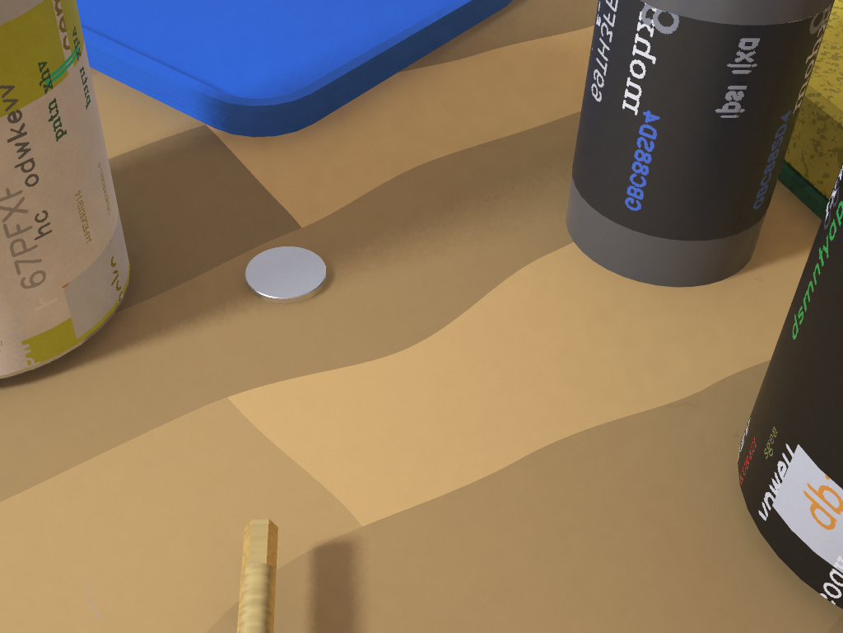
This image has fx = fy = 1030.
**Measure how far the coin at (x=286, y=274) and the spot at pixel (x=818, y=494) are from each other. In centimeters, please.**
Between the coin at (x=286, y=274) and the spot at pixel (x=818, y=494), the distance is 13.6 centimetres.

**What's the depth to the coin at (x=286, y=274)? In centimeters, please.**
In camera coordinates, the coin at (x=286, y=274) has a depth of 25.8 centimetres.

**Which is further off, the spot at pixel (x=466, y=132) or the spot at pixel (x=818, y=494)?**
In terms of distance to the camera, between the spot at pixel (x=466, y=132) and the spot at pixel (x=818, y=494) the larger belongs to the spot at pixel (x=466, y=132).

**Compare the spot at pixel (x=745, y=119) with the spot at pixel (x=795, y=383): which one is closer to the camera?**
Weighing the spot at pixel (x=745, y=119) against the spot at pixel (x=795, y=383) for camera distance, the nearer is the spot at pixel (x=795, y=383).

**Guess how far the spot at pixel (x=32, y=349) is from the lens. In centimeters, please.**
As far as I can tell, the spot at pixel (x=32, y=349) is 22.5 centimetres from the camera.

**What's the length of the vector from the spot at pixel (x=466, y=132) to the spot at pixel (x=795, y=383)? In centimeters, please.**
The segment joining the spot at pixel (x=466, y=132) and the spot at pixel (x=795, y=383) has a length of 15.8 centimetres.

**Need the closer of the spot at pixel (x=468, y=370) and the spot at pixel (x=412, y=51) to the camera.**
In the comparison between the spot at pixel (x=468, y=370) and the spot at pixel (x=412, y=51), the closer to the camera is the spot at pixel (x=468, y=370).

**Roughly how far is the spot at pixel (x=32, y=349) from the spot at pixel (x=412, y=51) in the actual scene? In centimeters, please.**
Taking depth into account, the spot at pixel (x=32, y=349) and the spot at pixel (x=412, y=51) are 17.1 centimetres apart.

